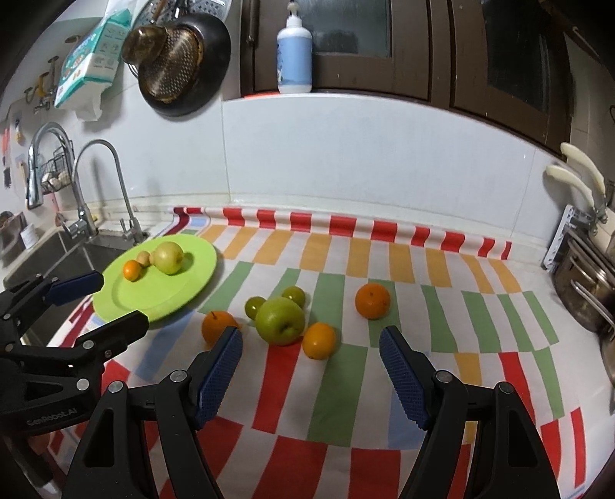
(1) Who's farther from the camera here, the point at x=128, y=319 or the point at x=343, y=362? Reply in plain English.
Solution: Between the point at x=128, y=319 and the point at x=343, y=362, the one lying at greater depth is the point at x=343, y=362.
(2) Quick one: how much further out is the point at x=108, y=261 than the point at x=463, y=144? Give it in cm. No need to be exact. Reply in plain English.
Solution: Along the viewing axis, the point at x=108, y=261 lies beyond the point at x=463, y=144 by 10 cm.
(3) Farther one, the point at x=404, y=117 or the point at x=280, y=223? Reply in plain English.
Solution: Of the point at x=404, y=117 and the point at x=280, y=223, the one with the larger depth is the point at x=280, y=223.
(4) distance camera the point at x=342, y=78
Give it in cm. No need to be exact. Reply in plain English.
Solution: In this image, the depth of the point at x=342, y=78 is roughly 33 cm.
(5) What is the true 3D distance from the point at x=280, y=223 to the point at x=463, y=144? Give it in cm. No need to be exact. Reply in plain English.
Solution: The Euclidean distance from the point at x=280, y=223 to the point at x=463, y=144 measures 36 cm.
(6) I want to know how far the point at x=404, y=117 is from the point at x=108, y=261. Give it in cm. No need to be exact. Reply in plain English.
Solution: The direct distance between the point at x=404, y=117 and the point at x=108, y=261 works out to 66 cm.
